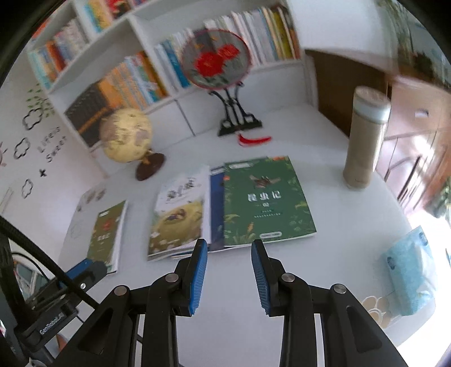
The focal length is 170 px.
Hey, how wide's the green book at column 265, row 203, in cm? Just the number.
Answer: 16.3
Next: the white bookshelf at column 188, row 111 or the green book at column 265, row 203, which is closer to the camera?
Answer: green book
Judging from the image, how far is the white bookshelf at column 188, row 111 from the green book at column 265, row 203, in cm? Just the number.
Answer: 45.8
